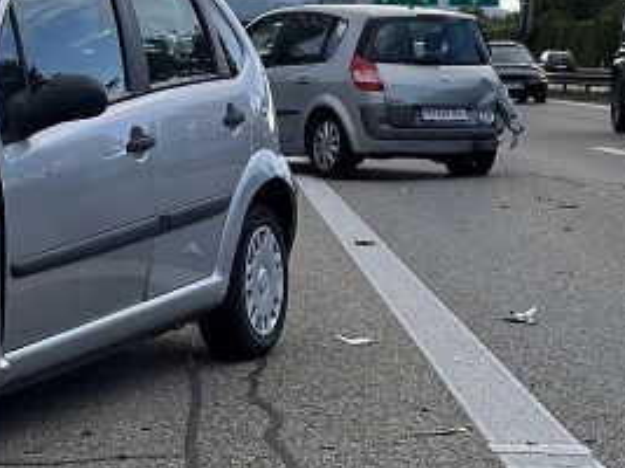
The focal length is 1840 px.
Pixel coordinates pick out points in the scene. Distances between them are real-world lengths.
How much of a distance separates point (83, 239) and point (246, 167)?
147 centimetres

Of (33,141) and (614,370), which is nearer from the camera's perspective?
(33,141)

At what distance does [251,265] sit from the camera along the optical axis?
7436mm

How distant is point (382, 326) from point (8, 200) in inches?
129

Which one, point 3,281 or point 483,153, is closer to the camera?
point 3,281

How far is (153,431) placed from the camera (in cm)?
607

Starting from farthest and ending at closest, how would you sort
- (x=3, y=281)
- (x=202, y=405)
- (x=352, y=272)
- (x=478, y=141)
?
(x=478, y=141) → (x=352, y=272) → (x=202, y=405) → (x=3, y=281)

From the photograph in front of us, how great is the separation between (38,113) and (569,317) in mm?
4088

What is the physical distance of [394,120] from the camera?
18.3 meters

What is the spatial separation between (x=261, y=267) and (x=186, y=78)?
0.96m

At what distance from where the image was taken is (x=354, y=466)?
5583 millimetres

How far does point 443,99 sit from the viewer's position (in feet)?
60.6

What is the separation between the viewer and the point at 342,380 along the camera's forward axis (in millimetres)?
7075

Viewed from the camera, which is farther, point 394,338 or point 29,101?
point 394,338

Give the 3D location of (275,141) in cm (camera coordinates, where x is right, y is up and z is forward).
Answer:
(-16, 39, 780)

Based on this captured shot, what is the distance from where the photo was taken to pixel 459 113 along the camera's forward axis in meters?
18.5

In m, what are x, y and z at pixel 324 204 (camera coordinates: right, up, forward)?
(0.09, 0.25, 15.48)

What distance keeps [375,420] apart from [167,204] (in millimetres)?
1075

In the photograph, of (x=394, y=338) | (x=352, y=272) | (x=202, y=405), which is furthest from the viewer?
(x=352, y=272)

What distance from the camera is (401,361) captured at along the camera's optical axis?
752 cm

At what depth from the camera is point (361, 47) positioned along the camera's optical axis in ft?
60.5

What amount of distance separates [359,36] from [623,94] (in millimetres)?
11780

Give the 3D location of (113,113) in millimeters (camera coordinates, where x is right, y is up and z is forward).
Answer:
(-676, 410, 6212)
